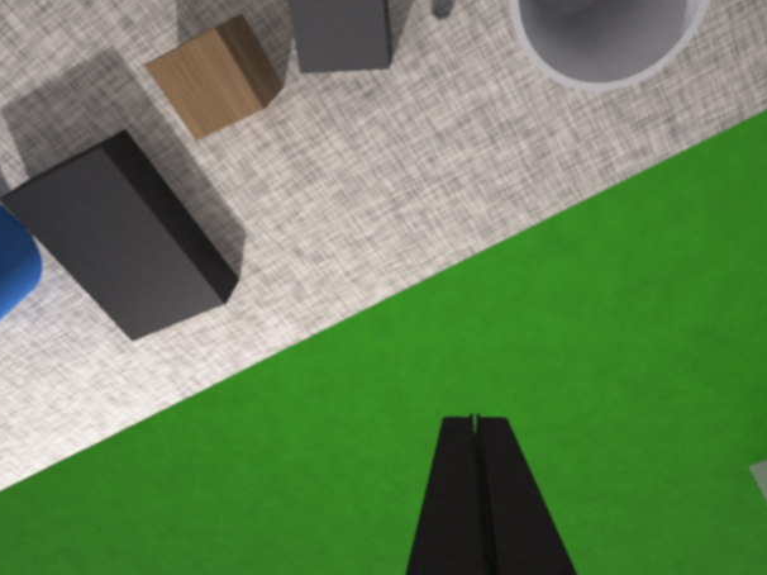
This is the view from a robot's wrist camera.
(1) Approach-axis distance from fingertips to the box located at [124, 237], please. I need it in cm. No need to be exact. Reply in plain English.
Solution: In the pointing direction, the distance still to close between the jaws and the box located at [124, 237] is 20 centimetres.
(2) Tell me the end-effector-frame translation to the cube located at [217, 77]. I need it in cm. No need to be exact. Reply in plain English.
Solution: My fingers reach the cube located at [217, 77] once I move 11 centimetres to the left, 3 centimetres up and 19 centimetres forward.
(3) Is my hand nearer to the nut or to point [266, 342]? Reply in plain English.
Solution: Comparing distances from the fingertips to the nut and to point [266, 342], the shorter one belongs to the nut.
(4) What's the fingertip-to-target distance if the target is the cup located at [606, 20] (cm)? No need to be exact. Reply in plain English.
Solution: The distance separating the cup located at [606, 20] from the fingertips is 21 centimetres.
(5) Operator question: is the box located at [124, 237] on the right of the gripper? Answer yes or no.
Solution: no
